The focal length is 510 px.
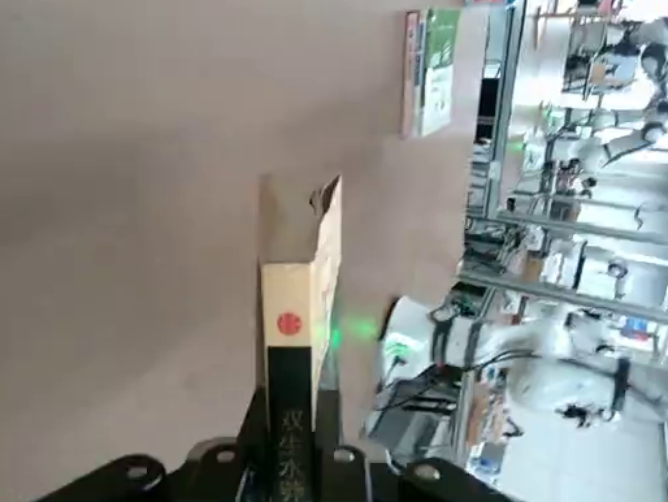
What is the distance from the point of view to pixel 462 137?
1.476 m

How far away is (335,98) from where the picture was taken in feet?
2.460

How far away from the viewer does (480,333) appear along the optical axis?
3.688ft

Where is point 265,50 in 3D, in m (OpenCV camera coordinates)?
(-0.079, -0.231, 0.577)

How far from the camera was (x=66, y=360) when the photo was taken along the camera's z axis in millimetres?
421

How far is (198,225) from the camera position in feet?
1.759

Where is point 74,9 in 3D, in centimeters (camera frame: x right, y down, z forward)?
(-19.1, -17.8, 36.5)

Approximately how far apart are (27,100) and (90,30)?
76mm

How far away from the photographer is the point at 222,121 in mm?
537

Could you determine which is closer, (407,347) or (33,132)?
(33,132)

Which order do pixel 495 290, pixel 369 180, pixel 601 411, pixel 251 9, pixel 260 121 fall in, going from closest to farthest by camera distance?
1. pixel 251 9
2. pixel 260 121
3. pixel 369 180
4. pixel 601 411
5. pixel 495 290

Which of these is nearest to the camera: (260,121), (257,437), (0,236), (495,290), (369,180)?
(257,437)

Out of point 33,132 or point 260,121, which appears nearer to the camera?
point 33,132

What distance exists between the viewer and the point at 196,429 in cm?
60.5

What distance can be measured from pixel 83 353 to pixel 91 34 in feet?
0.864

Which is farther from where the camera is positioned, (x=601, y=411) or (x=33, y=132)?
(x=601, y=411)

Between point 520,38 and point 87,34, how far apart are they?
2059 millimetres

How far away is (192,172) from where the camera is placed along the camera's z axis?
0.512m

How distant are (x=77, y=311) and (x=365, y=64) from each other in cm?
59.6

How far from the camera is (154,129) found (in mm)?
455

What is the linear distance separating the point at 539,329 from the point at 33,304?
993mm

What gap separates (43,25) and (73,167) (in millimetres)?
102

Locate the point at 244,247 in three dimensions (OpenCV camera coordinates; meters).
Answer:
(-0.110, -0.004, 0.621)
